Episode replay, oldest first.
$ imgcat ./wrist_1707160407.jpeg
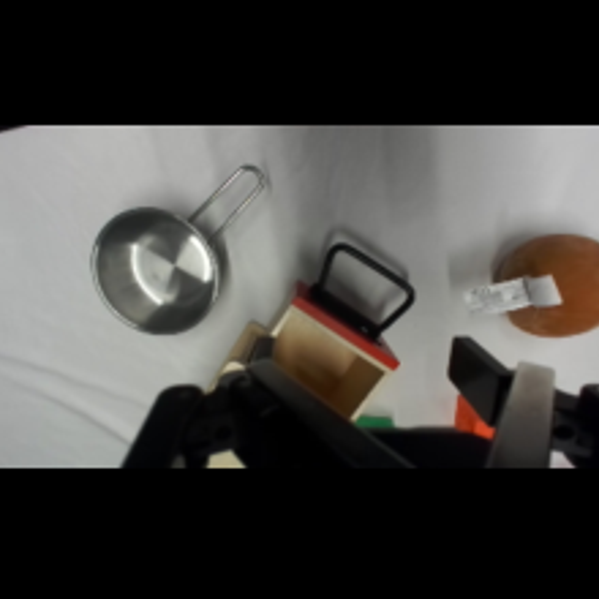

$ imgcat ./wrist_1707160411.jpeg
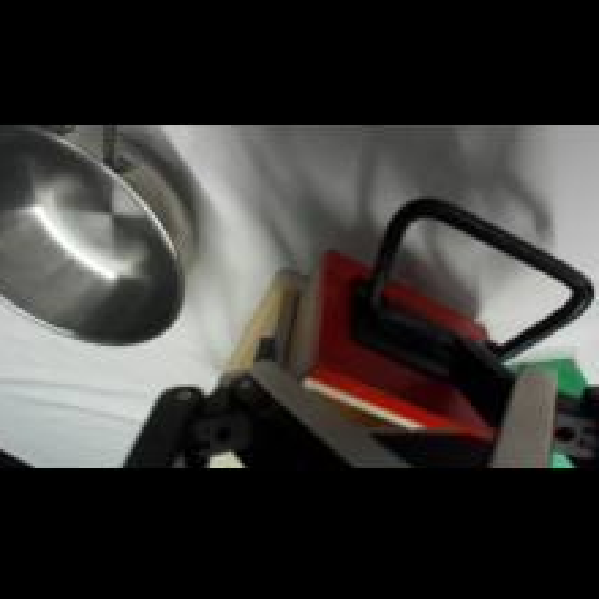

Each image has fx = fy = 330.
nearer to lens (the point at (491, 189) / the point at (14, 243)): the point at (491, 189)
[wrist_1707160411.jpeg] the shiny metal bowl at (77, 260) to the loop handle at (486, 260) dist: 264 mm
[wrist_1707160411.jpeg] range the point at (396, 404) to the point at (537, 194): 128 mm
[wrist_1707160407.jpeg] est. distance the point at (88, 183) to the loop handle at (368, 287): 334 mm
